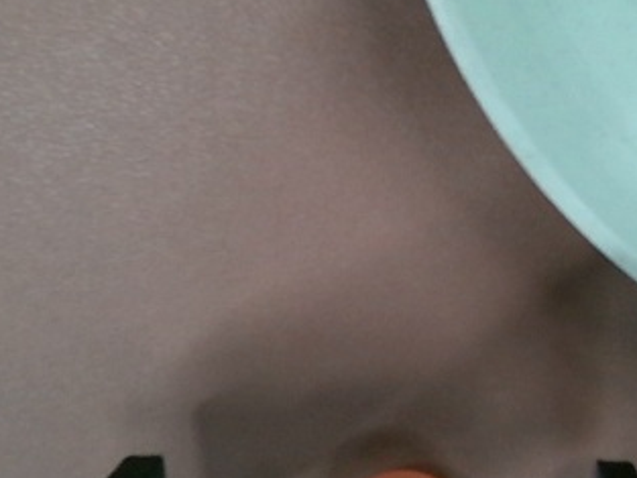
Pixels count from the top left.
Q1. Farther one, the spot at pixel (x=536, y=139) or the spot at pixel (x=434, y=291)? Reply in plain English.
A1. That would be the spot at pixel (x=434, y=291).

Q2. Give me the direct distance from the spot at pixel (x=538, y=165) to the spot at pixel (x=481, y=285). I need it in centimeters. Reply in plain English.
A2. Best guess: 4.2 cm.

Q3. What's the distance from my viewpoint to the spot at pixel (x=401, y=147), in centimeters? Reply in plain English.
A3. It's 14.1 cm away.

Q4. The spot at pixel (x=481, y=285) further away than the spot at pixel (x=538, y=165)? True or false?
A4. True.

